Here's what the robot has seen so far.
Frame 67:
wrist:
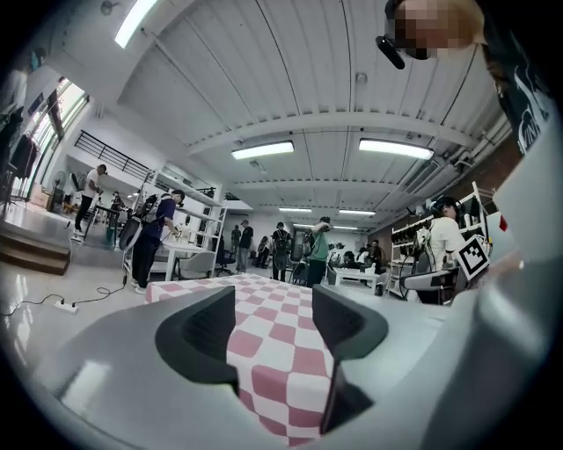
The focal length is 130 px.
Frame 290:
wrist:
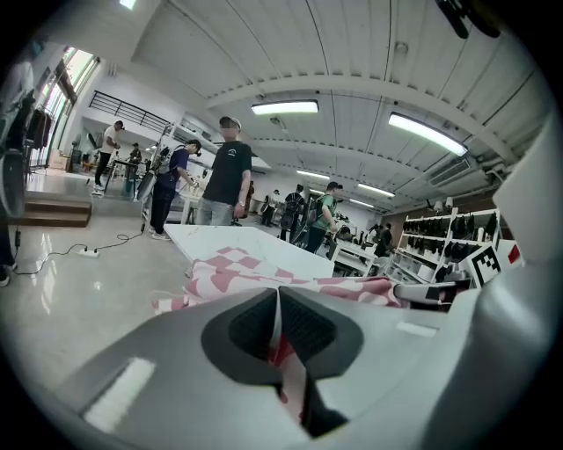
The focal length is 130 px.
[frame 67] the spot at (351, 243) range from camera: 5.48 metres
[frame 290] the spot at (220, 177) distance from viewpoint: 1.12 metres
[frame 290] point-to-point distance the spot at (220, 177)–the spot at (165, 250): 1.33 metres
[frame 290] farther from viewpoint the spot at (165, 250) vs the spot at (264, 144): the spot at (264, 144)
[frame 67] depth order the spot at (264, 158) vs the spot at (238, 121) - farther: the spot at (264, 158)
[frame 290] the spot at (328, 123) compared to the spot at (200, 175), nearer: the spot at (328, 123)
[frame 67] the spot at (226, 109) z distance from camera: 1.67 metres
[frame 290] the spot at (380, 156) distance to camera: 2.51 metres
